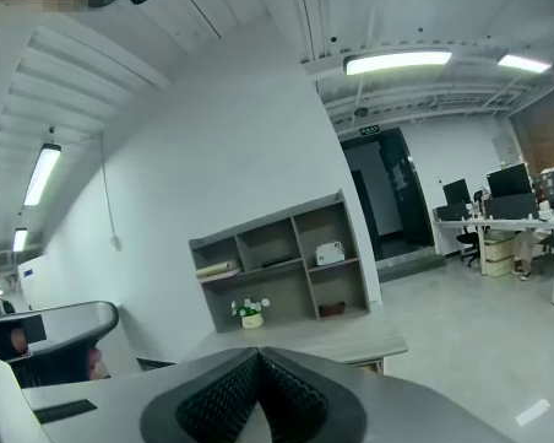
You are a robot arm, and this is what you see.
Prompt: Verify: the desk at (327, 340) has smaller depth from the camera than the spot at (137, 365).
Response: yes

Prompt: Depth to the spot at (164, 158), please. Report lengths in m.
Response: approximately 1.238 metres

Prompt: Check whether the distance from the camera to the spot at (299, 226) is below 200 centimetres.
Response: yes

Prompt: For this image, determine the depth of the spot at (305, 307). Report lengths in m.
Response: approximately 0.984 metres

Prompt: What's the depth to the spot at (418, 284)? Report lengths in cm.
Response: approximately 242.9 centimetres

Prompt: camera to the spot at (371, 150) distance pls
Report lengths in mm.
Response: approximately 3966 millimetres

